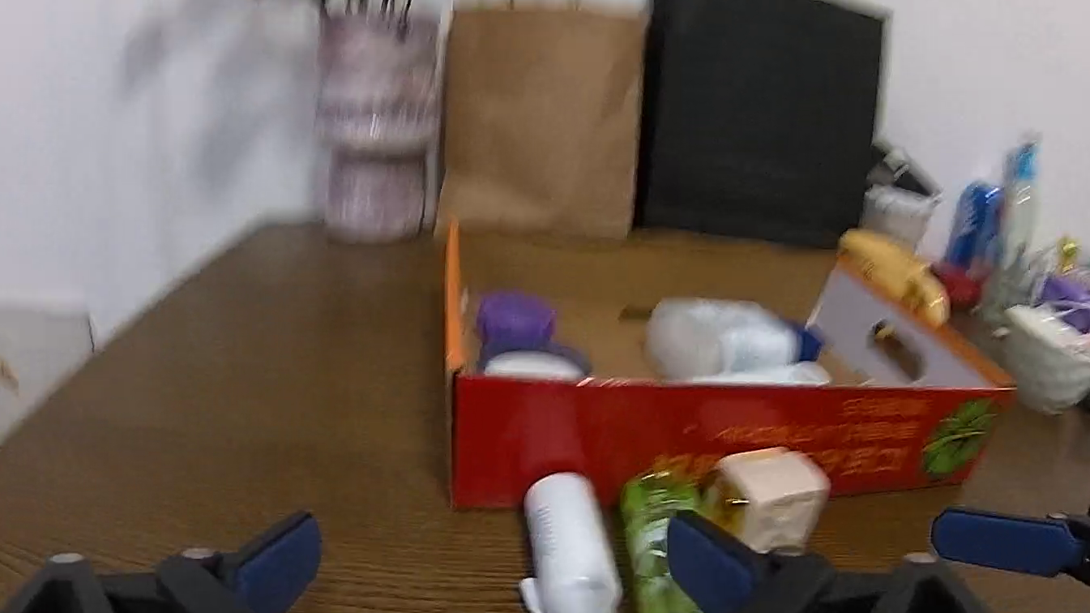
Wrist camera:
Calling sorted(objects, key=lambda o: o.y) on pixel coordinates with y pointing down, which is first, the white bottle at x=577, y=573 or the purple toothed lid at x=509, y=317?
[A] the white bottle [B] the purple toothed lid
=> [B] the purple toothed lid
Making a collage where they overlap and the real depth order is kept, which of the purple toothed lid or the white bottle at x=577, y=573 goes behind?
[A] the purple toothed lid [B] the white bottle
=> [A] the purple toothed lid
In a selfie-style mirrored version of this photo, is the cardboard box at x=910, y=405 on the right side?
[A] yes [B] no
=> [B] no
